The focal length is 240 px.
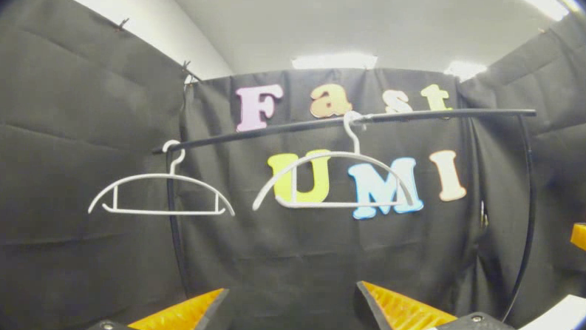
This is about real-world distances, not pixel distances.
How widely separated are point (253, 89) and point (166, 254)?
1.25m

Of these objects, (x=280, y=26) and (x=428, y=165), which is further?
(x=280, y=26)

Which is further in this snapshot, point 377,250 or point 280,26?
point 280,26

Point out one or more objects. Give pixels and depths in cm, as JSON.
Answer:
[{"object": "black rail", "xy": [349, 121], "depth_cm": 48.7}]

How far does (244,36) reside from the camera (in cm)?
248.9

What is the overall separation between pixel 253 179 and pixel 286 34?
2277mm

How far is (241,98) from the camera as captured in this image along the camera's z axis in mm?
1469

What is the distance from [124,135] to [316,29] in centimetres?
251.4

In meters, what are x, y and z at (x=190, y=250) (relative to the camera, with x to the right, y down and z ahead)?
(-0.567, 0.533, 1.139)

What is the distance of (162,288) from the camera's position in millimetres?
883

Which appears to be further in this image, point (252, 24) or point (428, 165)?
point (252, 24)

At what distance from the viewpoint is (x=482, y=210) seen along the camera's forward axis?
40.29 inches

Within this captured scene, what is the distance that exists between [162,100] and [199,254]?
1044 mm

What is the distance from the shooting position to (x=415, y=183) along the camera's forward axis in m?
1.20

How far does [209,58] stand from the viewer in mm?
2377

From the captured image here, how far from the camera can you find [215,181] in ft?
4.20

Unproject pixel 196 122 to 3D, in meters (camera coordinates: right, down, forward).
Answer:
(-0.623, -0.315, 1.415)

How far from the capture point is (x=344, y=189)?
1.23 m
